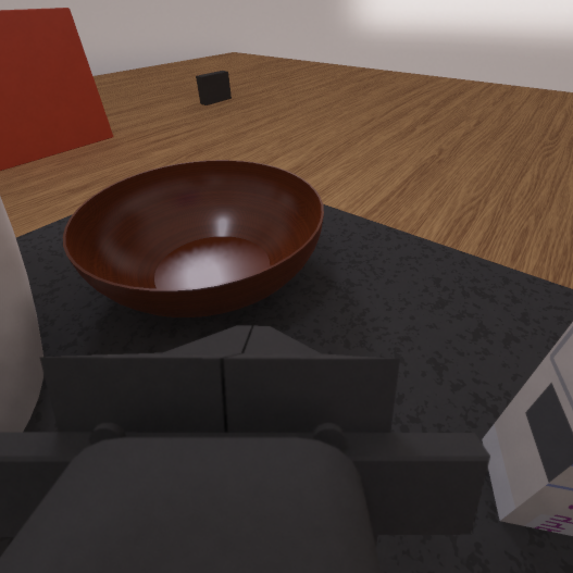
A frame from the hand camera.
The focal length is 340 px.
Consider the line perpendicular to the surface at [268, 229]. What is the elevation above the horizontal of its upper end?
53 degrees.
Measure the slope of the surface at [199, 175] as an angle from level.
77 degrees.
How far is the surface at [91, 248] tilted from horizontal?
63 degrees.
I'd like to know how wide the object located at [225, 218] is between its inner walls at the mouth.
14.3 centimeters.
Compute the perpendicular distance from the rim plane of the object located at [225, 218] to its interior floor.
4.6 centimeters.
